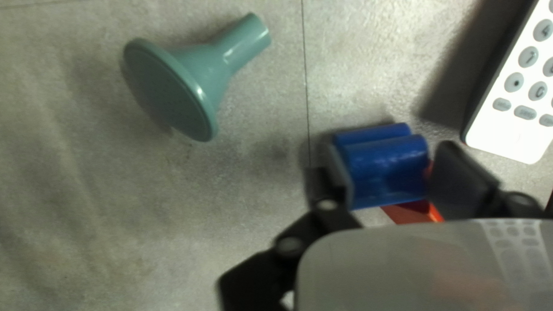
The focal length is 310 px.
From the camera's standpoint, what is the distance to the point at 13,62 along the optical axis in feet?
0.477

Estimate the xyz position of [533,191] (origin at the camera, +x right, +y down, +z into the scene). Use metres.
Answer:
(0.174, 0.023, 0.208)

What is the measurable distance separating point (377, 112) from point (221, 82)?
91 mm

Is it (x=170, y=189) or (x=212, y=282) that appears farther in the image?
(x=212, y=282)

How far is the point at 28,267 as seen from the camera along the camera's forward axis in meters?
0.198

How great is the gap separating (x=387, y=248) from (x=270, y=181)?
114mm

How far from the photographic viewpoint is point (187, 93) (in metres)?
0.119

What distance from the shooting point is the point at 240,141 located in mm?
174

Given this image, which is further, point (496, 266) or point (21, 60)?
point (21, 60)

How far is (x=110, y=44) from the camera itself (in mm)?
146

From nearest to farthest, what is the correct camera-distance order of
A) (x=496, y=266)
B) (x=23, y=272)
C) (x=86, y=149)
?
(x=496, y=266) < (x=86, y=149) < (x=23, y=272)

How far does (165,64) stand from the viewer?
115 mm

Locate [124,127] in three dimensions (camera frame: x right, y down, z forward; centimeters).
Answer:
(-7.9, -1.6, 16.4)

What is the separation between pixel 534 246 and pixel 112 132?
0.580 feet

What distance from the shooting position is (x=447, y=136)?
0.184m

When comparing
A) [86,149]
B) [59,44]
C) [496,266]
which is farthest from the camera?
[86,149]

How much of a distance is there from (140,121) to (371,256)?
5.34 inches

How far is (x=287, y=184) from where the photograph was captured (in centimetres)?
18.9

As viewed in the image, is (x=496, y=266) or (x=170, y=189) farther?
(x=170, y=189)

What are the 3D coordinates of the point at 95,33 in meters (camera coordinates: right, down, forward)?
(-0.083, -0.057, 0.143)

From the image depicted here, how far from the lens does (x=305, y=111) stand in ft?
0.556

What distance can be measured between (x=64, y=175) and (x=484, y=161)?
250 millimetres

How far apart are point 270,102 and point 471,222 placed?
109mm
